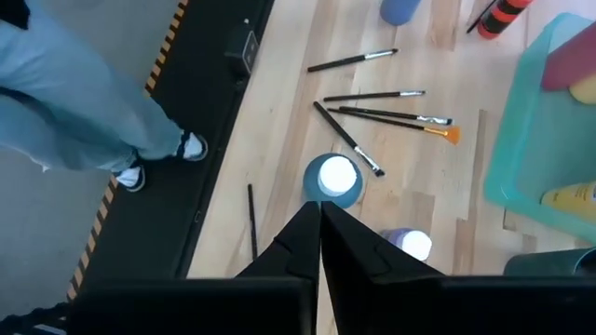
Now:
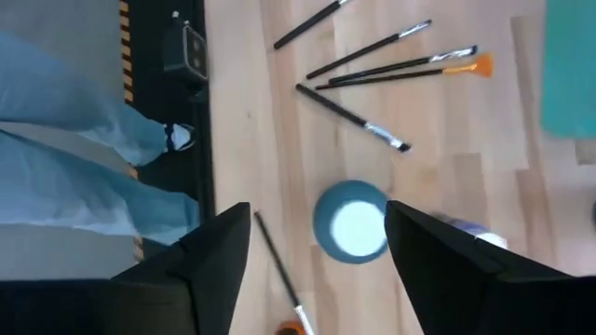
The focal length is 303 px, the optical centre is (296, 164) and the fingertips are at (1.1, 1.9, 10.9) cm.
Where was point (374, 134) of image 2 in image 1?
[360, 156]
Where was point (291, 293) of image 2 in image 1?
[254, 259]
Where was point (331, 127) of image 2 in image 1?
[330, 141]
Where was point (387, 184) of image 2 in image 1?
[359, 198]
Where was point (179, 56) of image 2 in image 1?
[240, 49]
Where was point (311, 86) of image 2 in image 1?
[325, 106]
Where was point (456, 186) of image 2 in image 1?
[410, 216]
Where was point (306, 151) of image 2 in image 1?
[305, 151]
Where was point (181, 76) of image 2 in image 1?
[233, 64]
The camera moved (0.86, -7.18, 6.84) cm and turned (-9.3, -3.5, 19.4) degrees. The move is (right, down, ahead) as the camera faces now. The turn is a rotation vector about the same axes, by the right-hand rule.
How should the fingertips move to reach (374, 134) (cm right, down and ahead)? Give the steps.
Match in image 1: (360, 156)
Lens distortion: small
Corrected for the turn = (360, 156) rotated by (9.3, 3.5, -19.4) degrees = (366, 82)
Parallax in y = 82 − 134 = -52 px
Pixels from centre = 82 − 164 = -82 px
Depth = (focal length × move down − pixels from centre × move ahead) / parallax = (303 × (-7.18) − (-82) × 6.84) / (-52) = (-2175.54 − (-560.88)) / (-52) = -1614.66 / (-52) = 31.1 cm
Right of the camera = (x − centre x) × depth / focal length = (374 − 296) × 31.1 / 303 = 8.0 cm
Down from the camera = (y − centre y) × depth / focal length = (134 − 164) × 31.1 / 303 = -3.1 cm
Offset = (right, down, depth) − fingertips = (8.0, -3.1, 31.1) − (1.1, 1.9, 10.9) = (6.9, -5.0, 20.2) cm
Between the fingers? no
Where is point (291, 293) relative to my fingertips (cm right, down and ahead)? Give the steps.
Match in image 1: (254, 259)
Lens distortion: small
Corrected for the turn = (254, 259) rotated by (9.3, 3.5, -19.4) degrees = (298, 213)
Parallax in y = 213 − 293 = -80 px
Pixels from centre = 213 − 164 = 49 px
Depth = (focal length × move down − pixels from centre × move ahead) / parallax = (303 × (-7.18) − 49 × 6.84) / (-80) = (-2175.54 − 335.16) / (-80) = -2510.7 / (-80) = 31.4 cm
Right of the camera = (x − centre x) × depth / focal length = (291 − 296) × 31.4 / 303 = -0.5 cm
Down from the camera = (y − centre y) × depth / focal length = (293 − 164) × 31.4 / 303 = 13.4 cm
Offset = (right, down, depth) − fingertips = (-0.5, 13.4, 31.4) − (1.1, 1.9, 10.9) = (-1.6, 11.5, 20.5) cm
Between the fingers? no
